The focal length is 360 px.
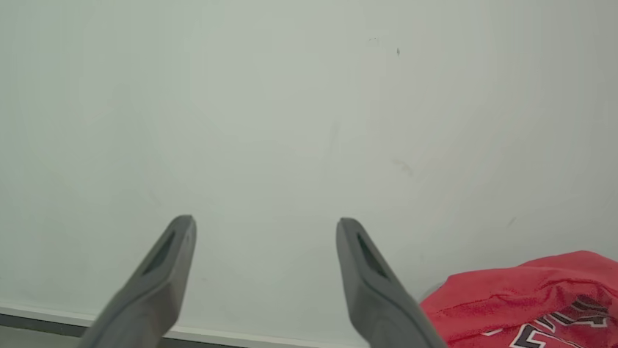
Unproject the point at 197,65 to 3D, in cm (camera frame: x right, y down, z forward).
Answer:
(-17.1, -16.5, 54.9)

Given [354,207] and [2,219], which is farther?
[2,219]

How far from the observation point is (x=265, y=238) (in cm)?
63.3

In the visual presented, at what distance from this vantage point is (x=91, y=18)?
1.783 ft

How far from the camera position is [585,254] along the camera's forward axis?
33.5 cm

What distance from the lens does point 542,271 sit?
12.07 inches

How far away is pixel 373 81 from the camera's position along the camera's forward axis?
0.529 meters

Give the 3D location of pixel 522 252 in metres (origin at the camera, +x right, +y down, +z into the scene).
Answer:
(0.332, 0.125, 0.585)

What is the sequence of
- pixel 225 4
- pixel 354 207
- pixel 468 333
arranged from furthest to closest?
pixel 354 207
pixel 225 4
pixel 468 333

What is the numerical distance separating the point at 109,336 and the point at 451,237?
23.41 inches

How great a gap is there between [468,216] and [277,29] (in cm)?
39.9

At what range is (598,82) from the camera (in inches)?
19.56

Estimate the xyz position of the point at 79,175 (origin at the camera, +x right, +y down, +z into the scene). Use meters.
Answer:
(-0.433, 0.002, 0.636)

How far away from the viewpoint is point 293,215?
0.611 metres

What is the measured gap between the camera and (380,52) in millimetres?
516

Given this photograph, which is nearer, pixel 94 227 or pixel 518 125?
pixel 518 125

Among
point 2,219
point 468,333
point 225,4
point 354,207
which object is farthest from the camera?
point 2,219

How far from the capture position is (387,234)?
603 millimetres

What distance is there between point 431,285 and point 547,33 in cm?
39.9

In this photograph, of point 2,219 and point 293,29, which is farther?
point 2,219

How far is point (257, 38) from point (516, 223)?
47.6 centimetres

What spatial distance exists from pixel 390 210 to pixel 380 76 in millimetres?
206

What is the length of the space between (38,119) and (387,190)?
627mm
